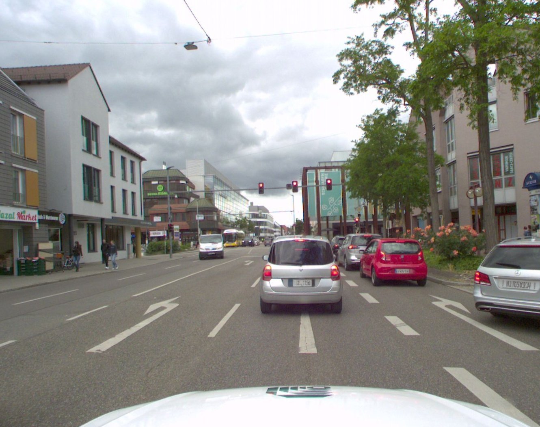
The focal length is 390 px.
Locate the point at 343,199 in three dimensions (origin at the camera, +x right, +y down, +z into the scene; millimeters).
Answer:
(13002, -2317, 68879)

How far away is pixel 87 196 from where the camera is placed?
2766 cm

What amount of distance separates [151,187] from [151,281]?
2761 inches

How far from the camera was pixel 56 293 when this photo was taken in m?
12.8

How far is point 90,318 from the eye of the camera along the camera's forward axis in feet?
25.0

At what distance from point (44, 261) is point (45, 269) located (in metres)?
0.92

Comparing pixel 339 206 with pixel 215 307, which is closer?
pixel 215 307

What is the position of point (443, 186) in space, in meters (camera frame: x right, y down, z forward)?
(14.63, -2.19, 32.42)

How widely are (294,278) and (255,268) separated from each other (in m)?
11.3

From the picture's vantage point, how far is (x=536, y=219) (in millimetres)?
17301

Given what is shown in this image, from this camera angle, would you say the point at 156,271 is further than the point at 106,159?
No

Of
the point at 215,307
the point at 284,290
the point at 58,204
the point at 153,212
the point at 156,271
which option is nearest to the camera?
the point at 284,290

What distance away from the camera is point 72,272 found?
22409 millimetres

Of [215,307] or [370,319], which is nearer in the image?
[370,319]

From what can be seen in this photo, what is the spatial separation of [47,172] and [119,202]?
12412mm

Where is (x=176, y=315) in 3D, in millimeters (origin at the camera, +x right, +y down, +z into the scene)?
(-1826, 1994, 7729)

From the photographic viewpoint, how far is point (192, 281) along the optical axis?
550 inches

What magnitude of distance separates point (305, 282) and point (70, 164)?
22.4 meters

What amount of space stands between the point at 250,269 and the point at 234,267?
1502 millimetres

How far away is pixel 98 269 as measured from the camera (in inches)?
941

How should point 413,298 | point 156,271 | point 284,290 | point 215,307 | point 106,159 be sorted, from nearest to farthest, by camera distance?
point 284,290 < point 215,307 < point 413,298 < point 156,271 < point 106,159

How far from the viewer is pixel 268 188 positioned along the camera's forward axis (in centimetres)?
3610

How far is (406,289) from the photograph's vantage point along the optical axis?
10765 mm
